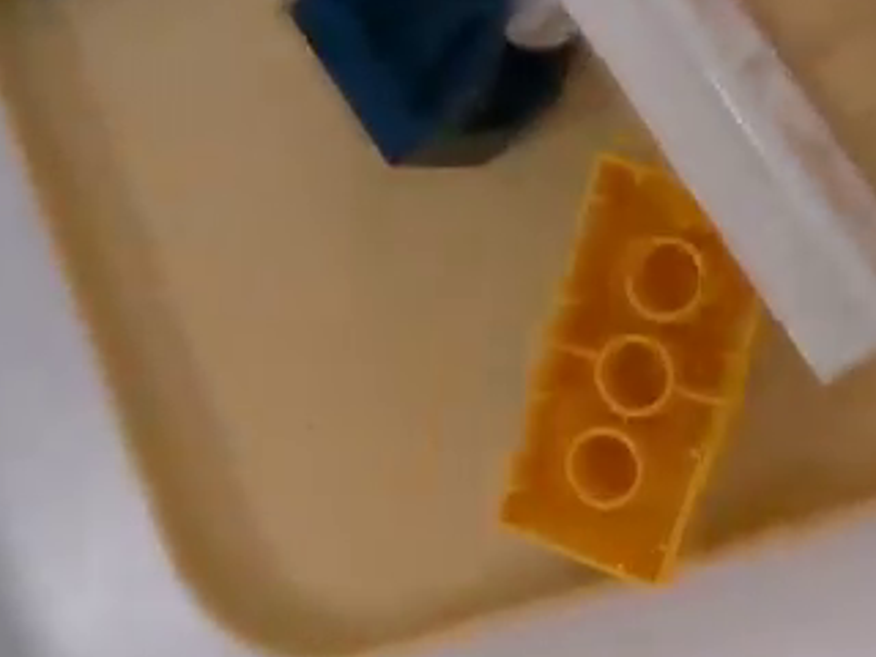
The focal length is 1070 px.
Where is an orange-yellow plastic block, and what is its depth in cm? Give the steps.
Pixel: (636, 365)
Edge pixels: (544, 340), (741, 399)
Apparent size = sqrt((741 - 544)^2 + (399 - 340)^2) = 206 px
Actual size ≈ 3.3 cm
Depth = focal length * actual size / apparent size = 1070 * 3.3 / 206 = 17.1 cm
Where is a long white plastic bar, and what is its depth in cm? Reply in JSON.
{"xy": [704, 83], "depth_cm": 14.5}
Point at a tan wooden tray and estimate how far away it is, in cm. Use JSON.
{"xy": [212, 546], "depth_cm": 22.1}
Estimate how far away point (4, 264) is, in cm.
23.6
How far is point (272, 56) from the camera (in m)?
0.207
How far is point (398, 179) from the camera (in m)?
0.203
